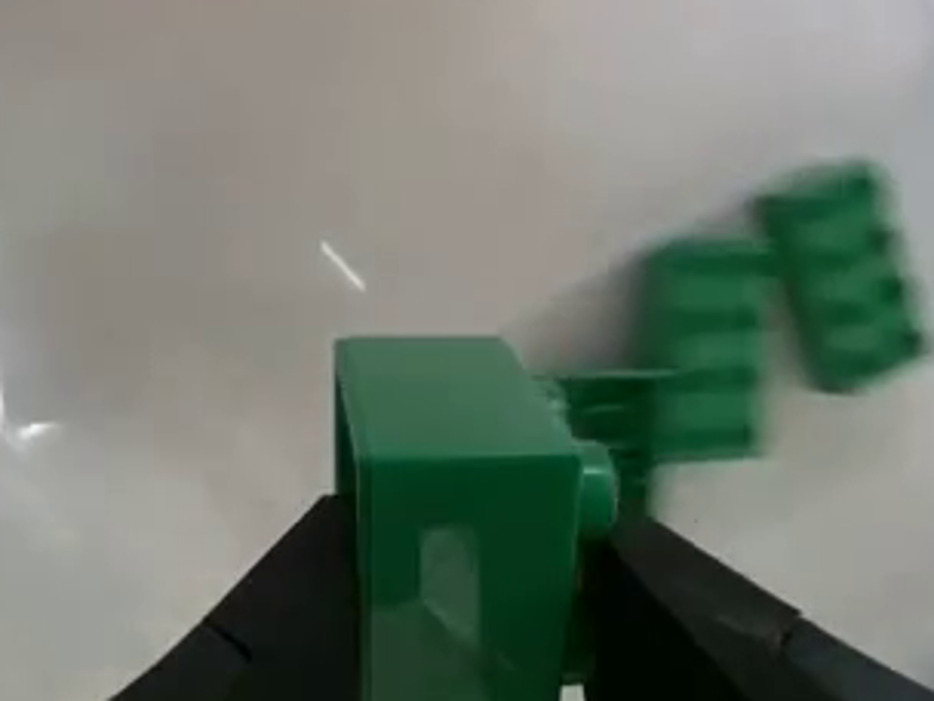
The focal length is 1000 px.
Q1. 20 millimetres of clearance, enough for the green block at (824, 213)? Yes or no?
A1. no

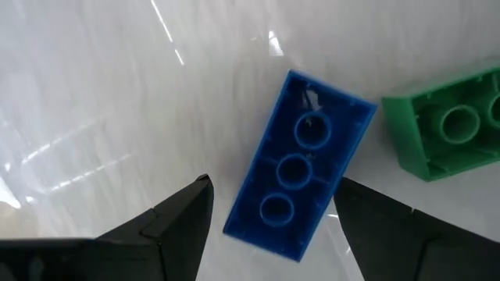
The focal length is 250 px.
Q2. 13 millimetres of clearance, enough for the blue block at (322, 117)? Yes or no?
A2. no

